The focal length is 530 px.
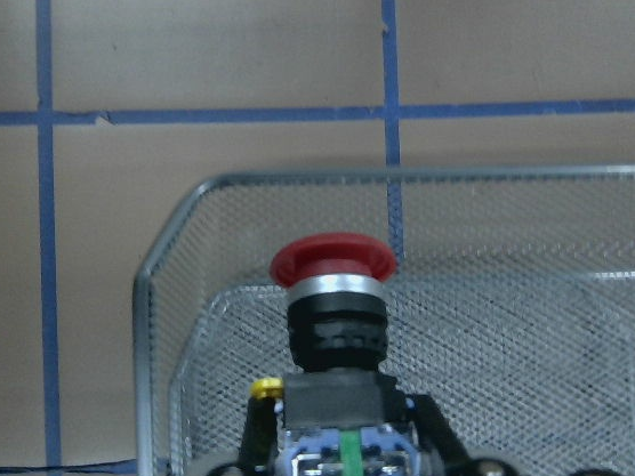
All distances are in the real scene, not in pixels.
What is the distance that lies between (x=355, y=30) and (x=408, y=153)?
0.094 metres

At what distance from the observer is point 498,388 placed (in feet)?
1.186

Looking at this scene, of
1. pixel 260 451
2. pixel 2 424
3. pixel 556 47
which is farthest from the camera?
pixel 556 47

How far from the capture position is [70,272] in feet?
1.163

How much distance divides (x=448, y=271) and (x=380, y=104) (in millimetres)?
125

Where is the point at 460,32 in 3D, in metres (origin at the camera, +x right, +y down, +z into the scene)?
(0.101, -0.146, 0.374)

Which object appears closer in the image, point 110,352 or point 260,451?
point 260,451

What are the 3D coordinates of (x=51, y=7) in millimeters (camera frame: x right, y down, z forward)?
(-183, -159, 358)

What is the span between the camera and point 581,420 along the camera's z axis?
14.33 inches

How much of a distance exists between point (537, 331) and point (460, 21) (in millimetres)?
224

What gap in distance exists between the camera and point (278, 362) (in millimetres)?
344

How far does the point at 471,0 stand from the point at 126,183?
0.900 feet

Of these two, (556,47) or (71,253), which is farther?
(556,47)

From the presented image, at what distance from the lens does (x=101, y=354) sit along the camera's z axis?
0.354 meters

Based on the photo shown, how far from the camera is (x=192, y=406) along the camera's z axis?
1.126 feet

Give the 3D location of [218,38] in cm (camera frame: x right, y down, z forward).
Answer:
(-6.9, -13.9, 36.4)

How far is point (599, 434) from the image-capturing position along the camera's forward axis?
0.364 m

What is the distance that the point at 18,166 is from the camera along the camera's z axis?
0.354m

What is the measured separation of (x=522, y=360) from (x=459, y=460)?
0.893 ft

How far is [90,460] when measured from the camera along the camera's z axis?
352 mm

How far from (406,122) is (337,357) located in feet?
0.823

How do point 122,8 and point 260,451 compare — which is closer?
point 260,451

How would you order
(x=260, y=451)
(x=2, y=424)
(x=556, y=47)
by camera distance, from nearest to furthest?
(x=260, y=451) → (x=2, y=424) → (x=556, y=47)
